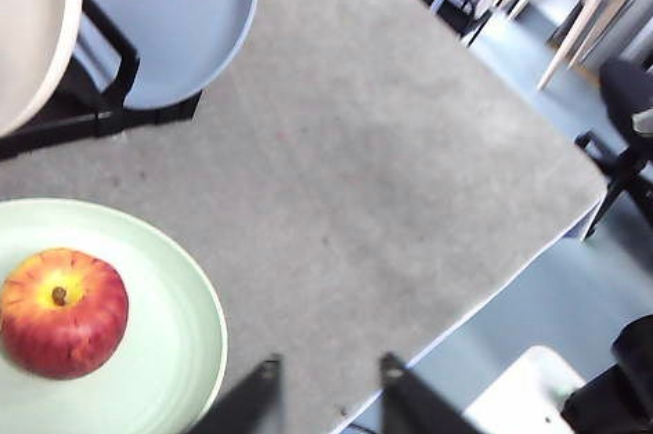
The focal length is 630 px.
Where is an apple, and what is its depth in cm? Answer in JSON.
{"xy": [64, 296], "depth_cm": 34.8}
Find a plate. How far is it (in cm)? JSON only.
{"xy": [11, 427], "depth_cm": 35.4}
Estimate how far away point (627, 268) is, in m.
2.29
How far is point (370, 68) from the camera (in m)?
0.78
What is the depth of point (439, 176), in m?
0.70
